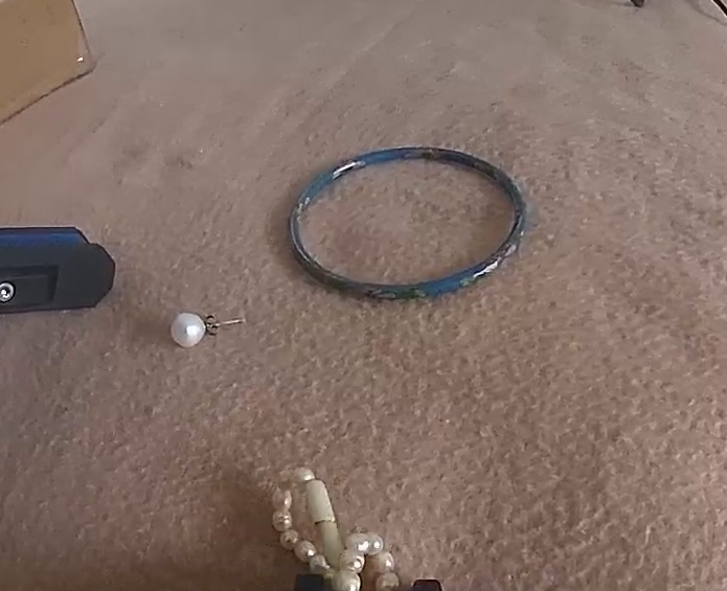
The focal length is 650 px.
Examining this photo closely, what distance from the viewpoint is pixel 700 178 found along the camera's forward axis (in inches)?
7.86

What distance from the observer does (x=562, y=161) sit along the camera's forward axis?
20.7cm

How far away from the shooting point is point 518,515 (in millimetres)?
124

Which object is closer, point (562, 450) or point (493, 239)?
point (562, 450)

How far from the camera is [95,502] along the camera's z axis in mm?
135

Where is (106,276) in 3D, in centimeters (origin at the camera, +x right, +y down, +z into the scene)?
(-7.6, -0.8, 18.2)

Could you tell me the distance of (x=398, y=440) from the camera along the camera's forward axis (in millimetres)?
139

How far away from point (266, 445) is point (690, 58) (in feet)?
0.887

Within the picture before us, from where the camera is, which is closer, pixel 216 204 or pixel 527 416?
pixel 527 416

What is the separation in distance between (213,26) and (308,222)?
198mm

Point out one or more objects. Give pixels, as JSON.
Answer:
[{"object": "bunched pearl necklace", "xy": [351, 567]}]

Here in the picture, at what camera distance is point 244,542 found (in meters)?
0.126

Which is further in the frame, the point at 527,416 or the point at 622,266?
the point at 622,266

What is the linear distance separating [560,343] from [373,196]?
78 millimetres

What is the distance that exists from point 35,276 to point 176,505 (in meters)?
0.078

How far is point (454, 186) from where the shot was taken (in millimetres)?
201

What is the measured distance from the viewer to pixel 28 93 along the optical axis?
29.7cm

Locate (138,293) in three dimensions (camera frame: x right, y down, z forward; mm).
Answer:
(-66, -2, 183)
